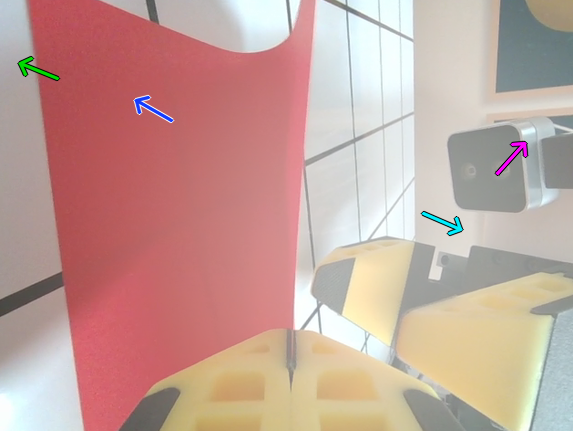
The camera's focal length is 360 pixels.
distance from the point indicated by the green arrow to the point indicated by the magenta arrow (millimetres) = 178
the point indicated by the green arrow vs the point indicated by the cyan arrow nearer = point indicated by the green arrow
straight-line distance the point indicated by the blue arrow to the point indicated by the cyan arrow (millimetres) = 634
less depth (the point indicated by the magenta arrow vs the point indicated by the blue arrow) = point indicated by the blue arrow
